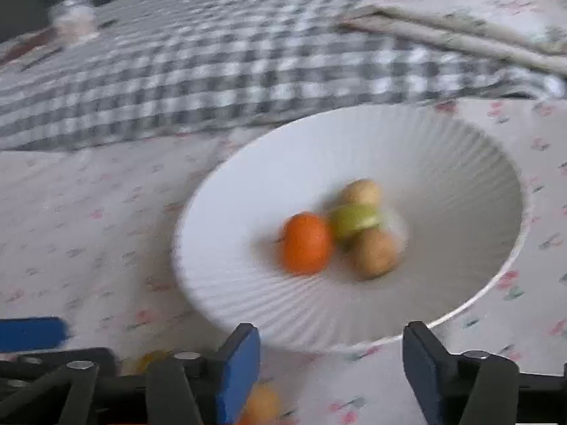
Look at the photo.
If the camera panned left, would the white ribbed plate seen at (456,193)'s distance from the centre of the view grow? Return JSON.
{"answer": "yes"}

To find the white ribbed plate seen at (456,193) in a copy of this photo rotated 180 degrees, should you look on the right or left? Return JSON.
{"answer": "left"}

